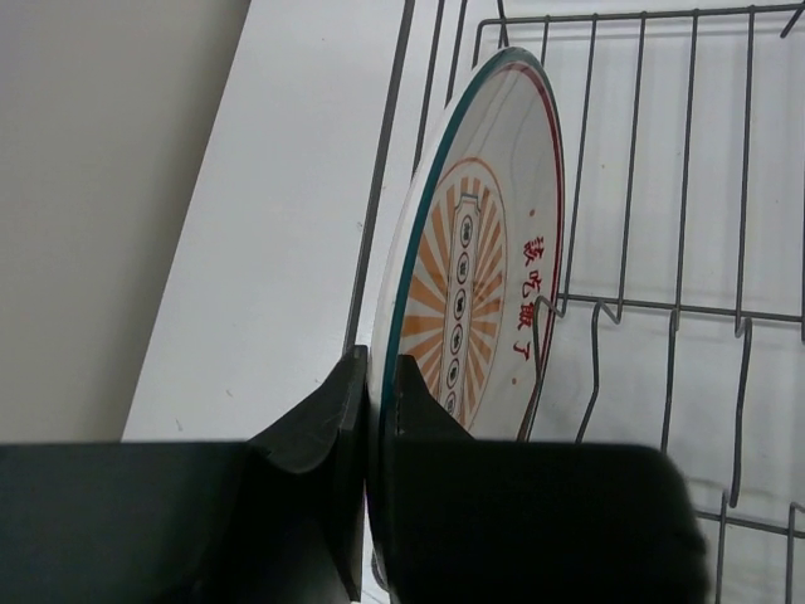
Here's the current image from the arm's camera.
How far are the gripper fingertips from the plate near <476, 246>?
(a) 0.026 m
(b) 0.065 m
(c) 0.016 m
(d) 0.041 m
(b)
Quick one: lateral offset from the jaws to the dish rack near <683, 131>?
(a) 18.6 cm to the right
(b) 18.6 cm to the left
(a)
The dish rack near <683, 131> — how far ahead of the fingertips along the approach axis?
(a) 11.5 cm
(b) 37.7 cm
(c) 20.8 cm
(c)
